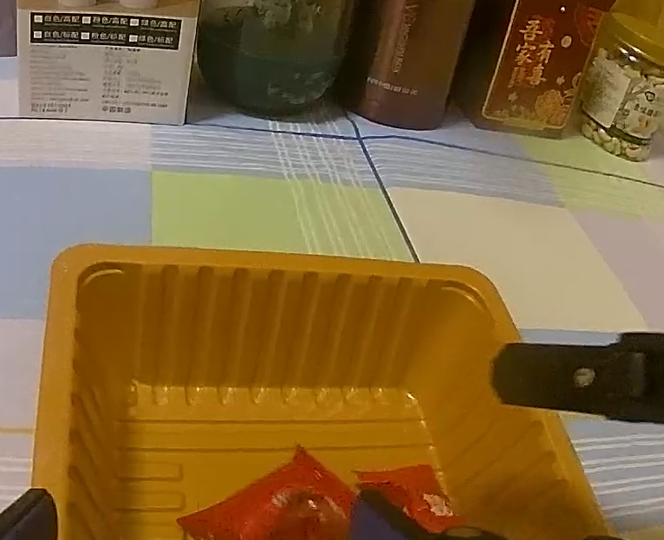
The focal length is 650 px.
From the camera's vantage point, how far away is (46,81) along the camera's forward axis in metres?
0.45

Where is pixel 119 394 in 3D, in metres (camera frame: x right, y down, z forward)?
(-0.099, 0.058, 0.286)

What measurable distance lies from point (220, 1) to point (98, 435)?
0.38m

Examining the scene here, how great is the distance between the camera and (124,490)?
256 mm

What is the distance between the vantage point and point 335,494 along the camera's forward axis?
9.94 inches

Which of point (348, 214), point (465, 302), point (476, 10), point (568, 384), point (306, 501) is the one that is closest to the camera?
point (568, 384)

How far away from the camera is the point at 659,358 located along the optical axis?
0.455 ft

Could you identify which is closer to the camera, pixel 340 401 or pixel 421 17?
pixel 340 401

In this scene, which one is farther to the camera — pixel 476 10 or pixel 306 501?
pixel 476 10

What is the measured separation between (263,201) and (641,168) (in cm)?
46.4

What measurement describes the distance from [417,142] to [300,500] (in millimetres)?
397

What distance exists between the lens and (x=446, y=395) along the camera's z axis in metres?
0.33

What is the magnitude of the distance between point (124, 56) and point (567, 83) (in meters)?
0.42

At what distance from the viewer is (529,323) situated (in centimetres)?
41.6

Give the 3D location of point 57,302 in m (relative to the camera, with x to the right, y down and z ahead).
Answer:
(-0.108, 0.012, 0.241)

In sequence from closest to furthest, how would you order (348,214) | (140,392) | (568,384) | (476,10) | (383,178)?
(568,384) < (140,392) < (348,214) < (383,178) < (476,10)

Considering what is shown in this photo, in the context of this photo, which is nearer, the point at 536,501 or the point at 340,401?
the point at 536,501

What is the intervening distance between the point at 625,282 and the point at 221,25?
382mm

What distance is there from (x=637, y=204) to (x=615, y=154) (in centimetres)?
9.9

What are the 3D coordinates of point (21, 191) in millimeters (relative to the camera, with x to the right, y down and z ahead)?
(-204, -57, 394)

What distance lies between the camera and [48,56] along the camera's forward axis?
43.4cm

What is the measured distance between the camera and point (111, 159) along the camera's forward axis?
1.462 ft

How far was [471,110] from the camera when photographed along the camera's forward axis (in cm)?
62.7
